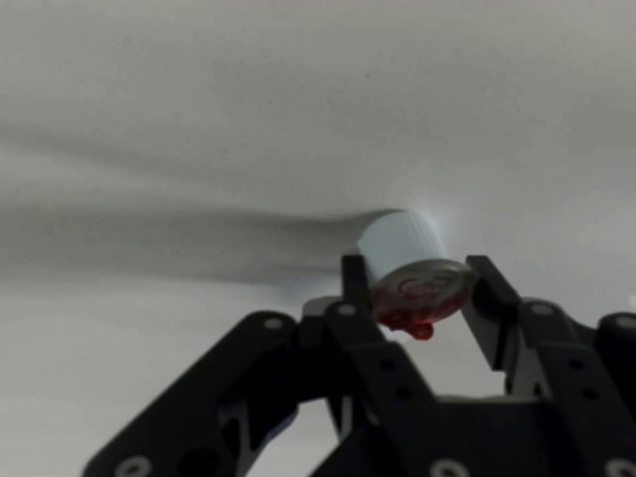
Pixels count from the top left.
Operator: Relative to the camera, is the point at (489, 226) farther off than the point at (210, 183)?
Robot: yep
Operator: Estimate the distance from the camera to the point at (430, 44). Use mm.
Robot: 124 millimetres
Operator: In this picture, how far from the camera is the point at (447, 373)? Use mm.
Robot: 250 millimetres
